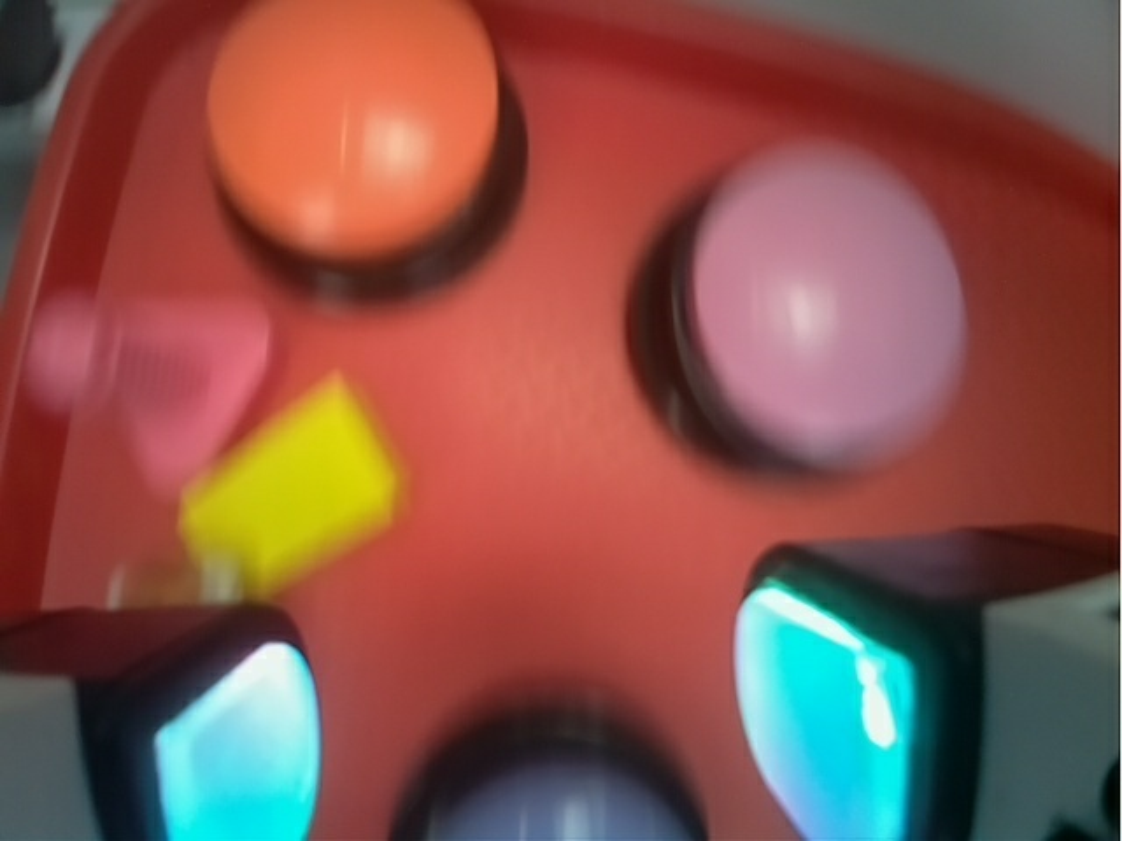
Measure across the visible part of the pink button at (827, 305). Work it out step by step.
Actual size ≈ 7.7 cm
Edge pixels: (675, 325), (962, 289)
Size in pixels = sqrt((962 - 675)^2 + (325 - 289)^2) = 289 px
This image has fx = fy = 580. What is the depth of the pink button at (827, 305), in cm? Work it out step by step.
Distance from the camera = focal length * actual size / size in pixels = 580 * 7.7 / 289 = 15.5 cm
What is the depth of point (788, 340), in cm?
14.0
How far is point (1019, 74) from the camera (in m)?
0.180
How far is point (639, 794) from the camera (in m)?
0.133
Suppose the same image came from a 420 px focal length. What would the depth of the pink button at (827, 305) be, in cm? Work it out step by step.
Distance from the camera = focal length * actual size / size in pixels = 420 * 7.7 / 289 = 11.2 cm
